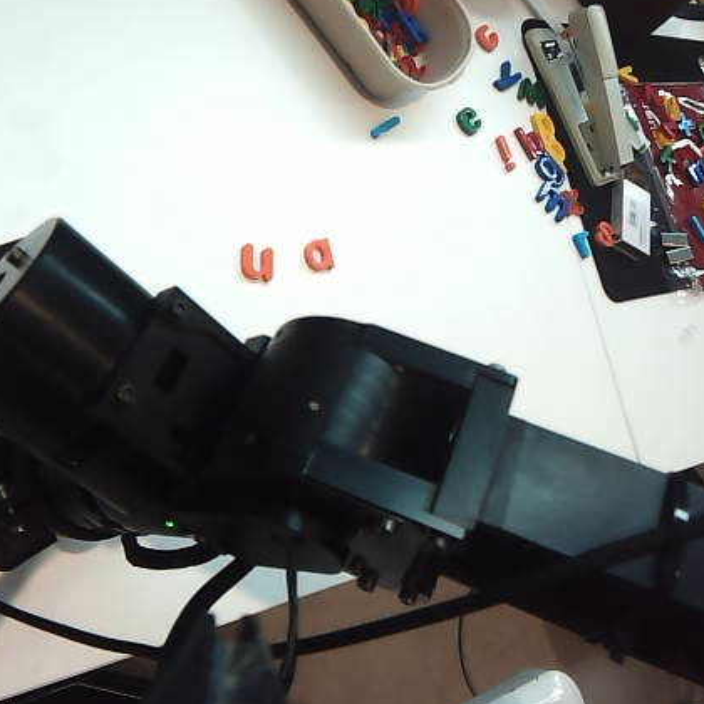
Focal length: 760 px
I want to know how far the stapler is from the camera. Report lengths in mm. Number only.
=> 722
